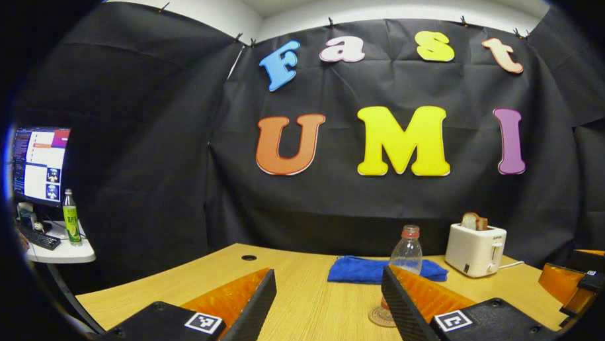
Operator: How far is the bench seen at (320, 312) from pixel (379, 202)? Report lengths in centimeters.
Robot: Roughly 47.0 cm.
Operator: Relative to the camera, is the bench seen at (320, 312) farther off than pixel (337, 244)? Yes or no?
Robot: No.
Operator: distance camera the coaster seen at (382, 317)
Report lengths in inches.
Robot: It's about 11.6 in away.
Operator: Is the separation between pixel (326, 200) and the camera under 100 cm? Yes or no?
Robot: Yes.
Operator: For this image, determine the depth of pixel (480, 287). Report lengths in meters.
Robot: Depth: 0.307 m.
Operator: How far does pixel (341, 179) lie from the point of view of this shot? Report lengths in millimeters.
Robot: Looks like 754 mm.
